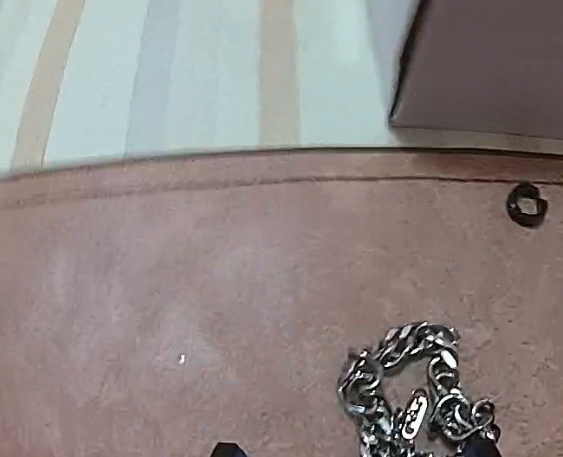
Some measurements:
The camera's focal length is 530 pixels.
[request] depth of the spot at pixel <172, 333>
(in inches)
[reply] Estimated at 5.3 in.
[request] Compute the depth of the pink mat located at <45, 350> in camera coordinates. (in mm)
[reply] It's roughly 133 mm from the lens.
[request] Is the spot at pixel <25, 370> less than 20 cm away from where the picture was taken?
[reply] yes
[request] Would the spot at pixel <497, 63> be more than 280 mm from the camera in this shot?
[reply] no
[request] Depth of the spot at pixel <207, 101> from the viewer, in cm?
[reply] Roughly 16.7 cm.
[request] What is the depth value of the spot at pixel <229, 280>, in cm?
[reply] I'd say 14.1 cm.
